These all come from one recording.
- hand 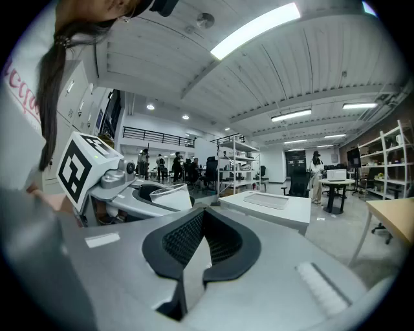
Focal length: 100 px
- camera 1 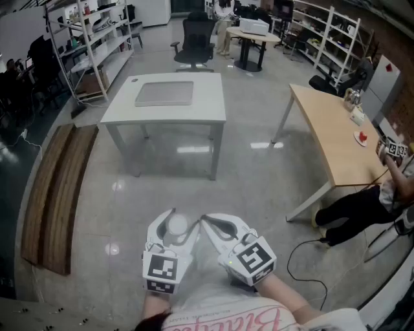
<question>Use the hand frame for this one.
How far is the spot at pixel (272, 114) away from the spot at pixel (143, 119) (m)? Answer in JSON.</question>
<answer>{"result_m": 6.4}</answer>
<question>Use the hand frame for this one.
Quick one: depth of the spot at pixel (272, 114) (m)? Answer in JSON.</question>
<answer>{"result_m": 2.1}</answer>
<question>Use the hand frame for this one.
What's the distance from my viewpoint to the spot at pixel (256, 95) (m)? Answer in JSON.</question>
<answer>{"result_m": 1.6}</answer>
